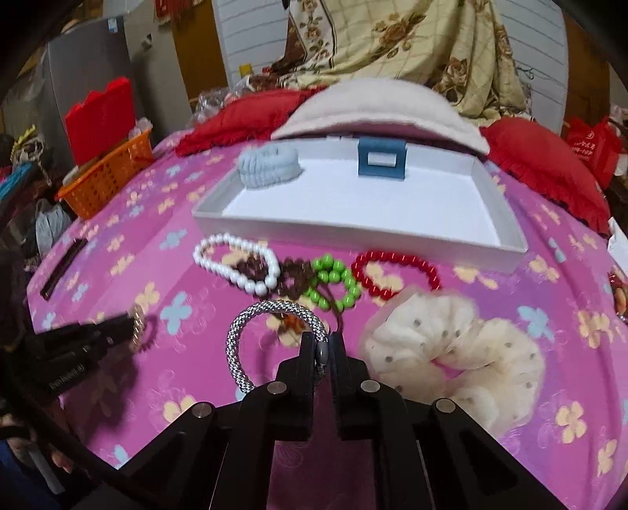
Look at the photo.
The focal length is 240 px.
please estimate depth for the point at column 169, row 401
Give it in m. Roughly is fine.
0.14 m
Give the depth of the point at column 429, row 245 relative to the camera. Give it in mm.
182 mm
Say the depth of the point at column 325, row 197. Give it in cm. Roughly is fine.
27 cm
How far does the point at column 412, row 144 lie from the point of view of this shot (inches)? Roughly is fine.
16 in
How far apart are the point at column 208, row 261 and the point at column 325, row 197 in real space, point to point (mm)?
151 mm
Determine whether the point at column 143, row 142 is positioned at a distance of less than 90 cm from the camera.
yes
